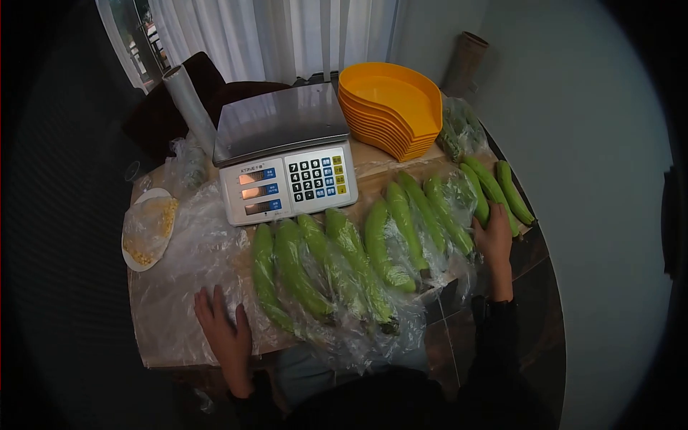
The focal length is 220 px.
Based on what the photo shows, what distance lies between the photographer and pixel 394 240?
405mm

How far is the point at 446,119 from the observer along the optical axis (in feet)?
1.798

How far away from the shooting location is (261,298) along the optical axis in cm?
37.0

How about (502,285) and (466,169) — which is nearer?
(502,285)

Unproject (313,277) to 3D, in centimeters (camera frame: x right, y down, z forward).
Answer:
(-5.5, 10.3, 40.0)

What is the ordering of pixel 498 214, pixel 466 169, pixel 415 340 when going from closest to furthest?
pixel 415 340 < pixel 498 214 < pixel 466 169

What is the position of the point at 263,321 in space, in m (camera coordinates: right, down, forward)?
(-0.156, 0.197, 0.384)

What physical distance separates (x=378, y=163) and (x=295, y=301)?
14.25 inches

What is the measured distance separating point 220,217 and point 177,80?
1.065 feet

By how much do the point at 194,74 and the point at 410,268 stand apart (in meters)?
1.883

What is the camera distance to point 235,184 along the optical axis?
1.344ft

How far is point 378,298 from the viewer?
368 mm

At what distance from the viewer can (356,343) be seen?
34.4 cm

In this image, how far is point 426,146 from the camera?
0.477 meters

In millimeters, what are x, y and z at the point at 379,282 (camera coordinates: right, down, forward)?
(66, 108, 385)

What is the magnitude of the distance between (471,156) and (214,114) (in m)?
1.527

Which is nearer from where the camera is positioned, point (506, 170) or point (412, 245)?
point (412, 245)

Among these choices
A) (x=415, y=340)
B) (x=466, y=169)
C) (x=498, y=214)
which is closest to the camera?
(x=415, y=340)

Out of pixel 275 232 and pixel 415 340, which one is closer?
pixel 415 340

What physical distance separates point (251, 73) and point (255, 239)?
1.802 metres

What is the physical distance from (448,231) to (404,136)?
22.5 centimetres

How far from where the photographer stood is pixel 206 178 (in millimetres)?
482

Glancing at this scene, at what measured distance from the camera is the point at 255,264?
14.98 inches
